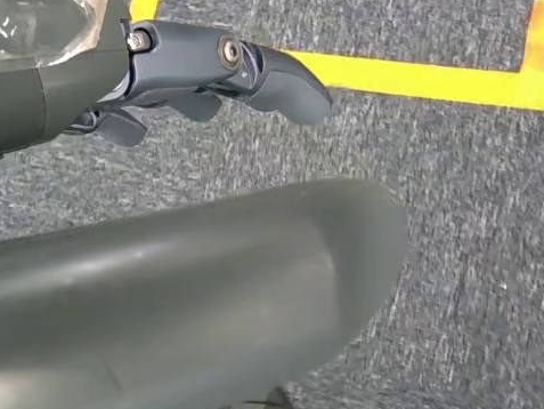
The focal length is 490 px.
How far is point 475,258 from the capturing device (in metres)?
0.67

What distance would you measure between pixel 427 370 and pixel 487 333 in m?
0.09

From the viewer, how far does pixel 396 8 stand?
720mm

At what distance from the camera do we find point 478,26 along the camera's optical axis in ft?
2.32

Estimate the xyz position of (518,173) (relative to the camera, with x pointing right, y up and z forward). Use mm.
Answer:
(314, 39, 680)

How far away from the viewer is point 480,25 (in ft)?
2.32

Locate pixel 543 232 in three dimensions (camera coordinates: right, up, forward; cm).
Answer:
(34.0, -3.7, 66.8)

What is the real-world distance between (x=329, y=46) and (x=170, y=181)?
295 millimetres

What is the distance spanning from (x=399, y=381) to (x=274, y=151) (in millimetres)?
352

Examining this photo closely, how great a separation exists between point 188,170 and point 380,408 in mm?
417

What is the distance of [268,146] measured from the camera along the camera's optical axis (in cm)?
70.6

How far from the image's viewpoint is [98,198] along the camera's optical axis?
712 millimetres

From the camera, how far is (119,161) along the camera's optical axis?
2.354ft

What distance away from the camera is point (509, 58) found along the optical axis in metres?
0.70

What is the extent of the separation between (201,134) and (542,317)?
1.667ft

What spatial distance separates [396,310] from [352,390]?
4.76 inches

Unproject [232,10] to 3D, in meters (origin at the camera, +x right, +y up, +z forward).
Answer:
(-0.062, 0.285, 0.739)

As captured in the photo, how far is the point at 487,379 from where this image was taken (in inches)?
25.69
